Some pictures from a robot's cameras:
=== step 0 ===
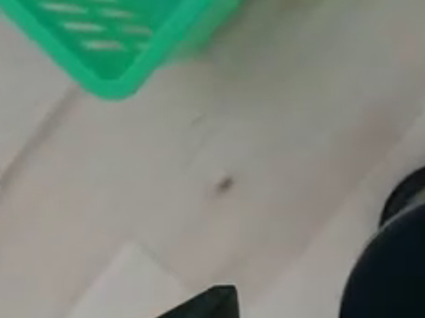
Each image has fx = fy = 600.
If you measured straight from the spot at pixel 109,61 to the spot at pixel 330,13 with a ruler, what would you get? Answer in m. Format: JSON {"estimate_m": 0.07}
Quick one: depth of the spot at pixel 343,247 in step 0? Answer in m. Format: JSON {"estimate_m": 0.19}
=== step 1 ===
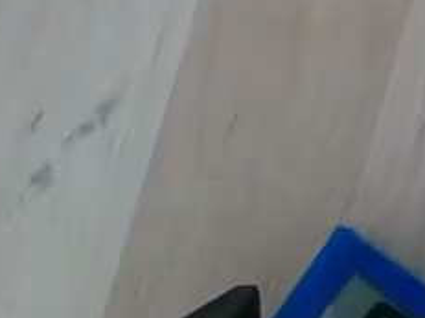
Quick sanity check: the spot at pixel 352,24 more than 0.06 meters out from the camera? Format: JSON {"estimate": true}
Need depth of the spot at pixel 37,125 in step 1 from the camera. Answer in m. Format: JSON {"estimate_m": 0.15}
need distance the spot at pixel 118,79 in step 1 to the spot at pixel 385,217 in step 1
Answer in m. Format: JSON {"estimate_m": 0.07}
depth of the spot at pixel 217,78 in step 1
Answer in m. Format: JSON {"estimate_m": 0.14}
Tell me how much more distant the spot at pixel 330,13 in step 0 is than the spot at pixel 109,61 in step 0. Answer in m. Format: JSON {"estimate_m": 0.03}
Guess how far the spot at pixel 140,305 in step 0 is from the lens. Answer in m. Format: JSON {"estimate_m": 0.21}
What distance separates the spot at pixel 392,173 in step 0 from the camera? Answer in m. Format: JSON {"estimate_m": 0.18}
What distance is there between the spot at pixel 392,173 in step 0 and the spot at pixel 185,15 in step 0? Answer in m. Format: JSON {"estimate_m": 0.08}
